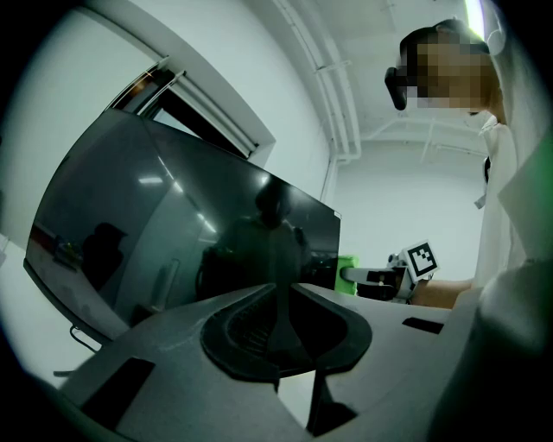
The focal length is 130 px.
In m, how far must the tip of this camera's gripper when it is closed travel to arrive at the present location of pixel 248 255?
0.08

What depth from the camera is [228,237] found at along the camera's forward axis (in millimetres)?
181

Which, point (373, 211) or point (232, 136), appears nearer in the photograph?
point (232, 136)

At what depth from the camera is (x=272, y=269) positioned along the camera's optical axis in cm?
18.4

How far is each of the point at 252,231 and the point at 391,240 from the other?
1823mm

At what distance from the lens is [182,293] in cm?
13.7

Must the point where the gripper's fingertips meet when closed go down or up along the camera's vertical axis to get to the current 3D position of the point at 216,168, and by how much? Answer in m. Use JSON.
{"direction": "up", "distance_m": 0.136}

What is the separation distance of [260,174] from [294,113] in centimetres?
116.9

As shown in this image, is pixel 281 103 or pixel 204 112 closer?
pixel 204 112

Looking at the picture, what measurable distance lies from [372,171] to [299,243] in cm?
224.6

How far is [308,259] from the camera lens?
24.0cm

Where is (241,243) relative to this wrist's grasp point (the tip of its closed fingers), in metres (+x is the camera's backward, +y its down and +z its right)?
(-0.077, -0.019, -0.065)

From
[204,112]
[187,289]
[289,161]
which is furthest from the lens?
[289,161]

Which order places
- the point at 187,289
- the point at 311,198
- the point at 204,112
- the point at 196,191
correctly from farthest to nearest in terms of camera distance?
the point at 204,112, the point at 311,198, the point at 196,191, the point at 187,289

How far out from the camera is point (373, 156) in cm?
183.7

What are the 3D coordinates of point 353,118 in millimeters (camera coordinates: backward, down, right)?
(-1259, -1260, 917)

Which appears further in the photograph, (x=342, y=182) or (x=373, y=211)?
(x=342, y=182)

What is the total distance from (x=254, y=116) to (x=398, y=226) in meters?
1.93

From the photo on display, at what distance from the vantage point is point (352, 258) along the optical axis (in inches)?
10.05

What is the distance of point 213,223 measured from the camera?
0.576 feet

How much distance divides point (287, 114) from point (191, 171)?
3.616ft

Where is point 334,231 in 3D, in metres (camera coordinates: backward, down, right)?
(-0.293, 0.029, 0.128)

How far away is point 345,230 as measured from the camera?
1665mm

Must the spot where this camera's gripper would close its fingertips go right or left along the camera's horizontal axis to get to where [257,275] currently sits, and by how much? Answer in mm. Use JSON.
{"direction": "left", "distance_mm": 39}

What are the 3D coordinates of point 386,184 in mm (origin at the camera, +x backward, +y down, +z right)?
(-1584, -521, 1573)

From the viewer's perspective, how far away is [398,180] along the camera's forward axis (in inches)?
59.03

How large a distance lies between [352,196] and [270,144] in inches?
58.34
